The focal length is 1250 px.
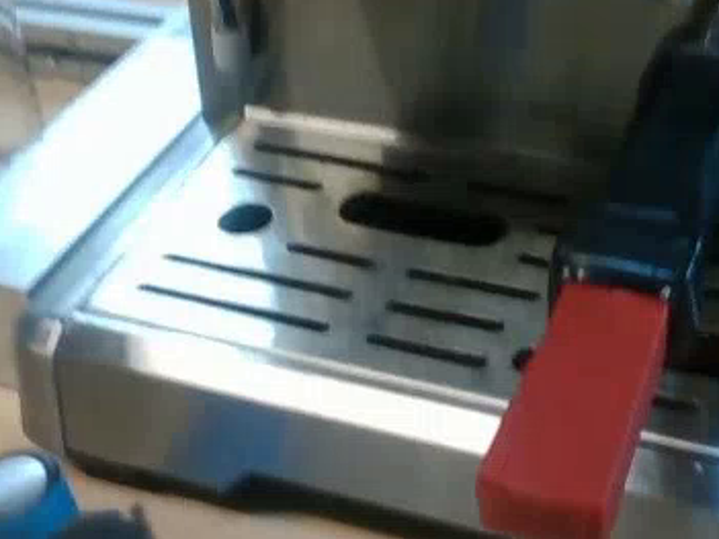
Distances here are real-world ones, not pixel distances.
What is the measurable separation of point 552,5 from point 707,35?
123 millimetres

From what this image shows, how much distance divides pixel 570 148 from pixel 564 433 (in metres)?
0.230

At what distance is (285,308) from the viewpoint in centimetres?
37.7

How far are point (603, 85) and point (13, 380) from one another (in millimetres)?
226

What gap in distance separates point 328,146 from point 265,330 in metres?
0.094

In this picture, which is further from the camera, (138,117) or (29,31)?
(29,31)

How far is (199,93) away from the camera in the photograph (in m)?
0.467

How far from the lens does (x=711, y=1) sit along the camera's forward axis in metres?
0.281

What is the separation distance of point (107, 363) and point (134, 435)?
0.024 metres

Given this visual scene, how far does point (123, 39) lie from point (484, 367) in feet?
1.002

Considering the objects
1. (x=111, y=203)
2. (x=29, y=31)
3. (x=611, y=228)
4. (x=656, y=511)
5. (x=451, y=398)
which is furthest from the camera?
(x=29, y=31)

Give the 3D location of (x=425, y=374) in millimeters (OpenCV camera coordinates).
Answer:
(18, 29, 349)

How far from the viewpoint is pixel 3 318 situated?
1.385ft

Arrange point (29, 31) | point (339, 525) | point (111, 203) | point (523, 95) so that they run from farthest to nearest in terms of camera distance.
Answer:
point (29, 31), point (111, 203), point (523, 95), point (339, 525)

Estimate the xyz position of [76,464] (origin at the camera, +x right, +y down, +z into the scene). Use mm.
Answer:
(-93, 64, 418)

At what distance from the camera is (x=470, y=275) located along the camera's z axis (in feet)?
1.246

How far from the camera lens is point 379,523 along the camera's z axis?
0.383m

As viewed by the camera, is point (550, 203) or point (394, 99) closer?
point (550, 203)

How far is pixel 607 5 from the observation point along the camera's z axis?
1.245 ft

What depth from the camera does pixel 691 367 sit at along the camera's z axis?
34.7cm

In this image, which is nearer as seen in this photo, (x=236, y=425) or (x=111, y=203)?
(x=236, y=425)

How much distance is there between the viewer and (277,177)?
42.9cm

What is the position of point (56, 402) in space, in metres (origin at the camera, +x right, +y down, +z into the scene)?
(-0.093, 0.041, 0.390)
